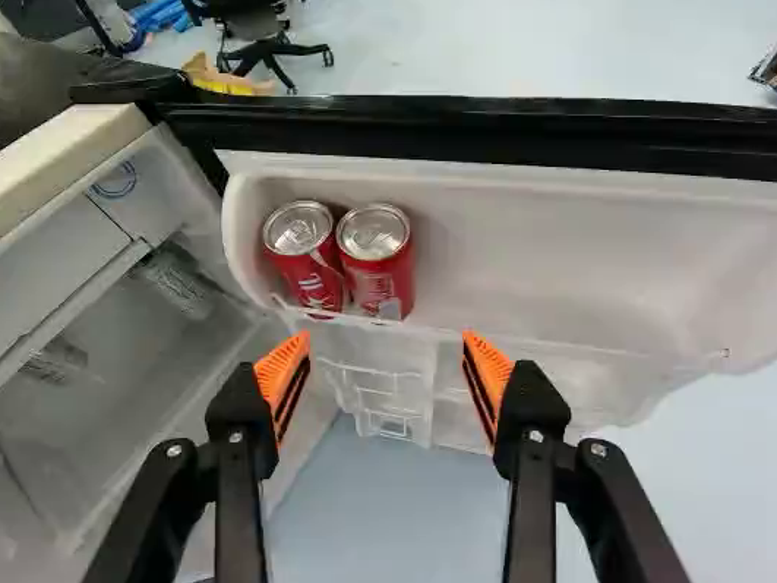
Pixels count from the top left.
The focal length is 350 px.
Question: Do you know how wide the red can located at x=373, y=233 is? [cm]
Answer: 5.2

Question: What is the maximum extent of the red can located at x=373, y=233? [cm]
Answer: 9.2

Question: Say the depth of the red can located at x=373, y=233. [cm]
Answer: 25.3

